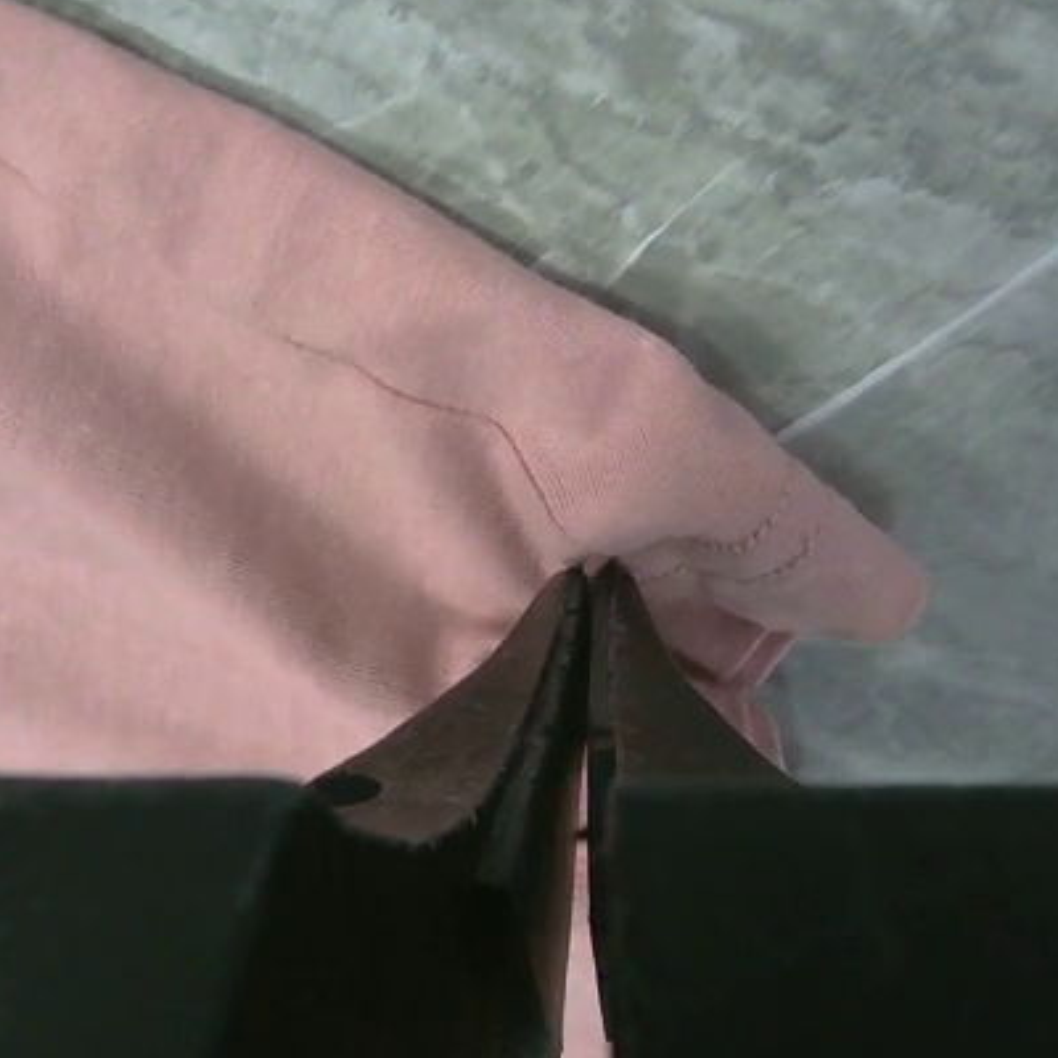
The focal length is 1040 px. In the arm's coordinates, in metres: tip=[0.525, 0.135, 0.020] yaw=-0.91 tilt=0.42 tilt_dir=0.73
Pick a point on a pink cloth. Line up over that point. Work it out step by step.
Pink cloth: at (175, 450)
Where the gripper would land: (592, 589)
Gap right in the image ~ -0.055 m
Gap up in the image ~ 0.022 m
Image right, in the arm's axes = (cos(yaw), sin(yaw)) = (cos(-0.91), sin(-0.91)) = (0.614, -0.790)
Image up, in the arm's axes = (-sin(yaw), cos(yaw)) = (0.790, 0.614)
Move = gap right * image right + gap up * image up = -0.055 * (0.614, -0.790) + 0.022 * (0.790, 0.614) = (-0.016, 0.057) m
Goal = tip + move = (0.525, 0.135) + (-0.016, 0.057) = (0.509, 0.192) m
Length of the move = sqrt((-0.016)**2 + 0.057**2) = 0.059 m
Lined up to begin with (within 0.02 m)? 0.059 >= 0.02, so no
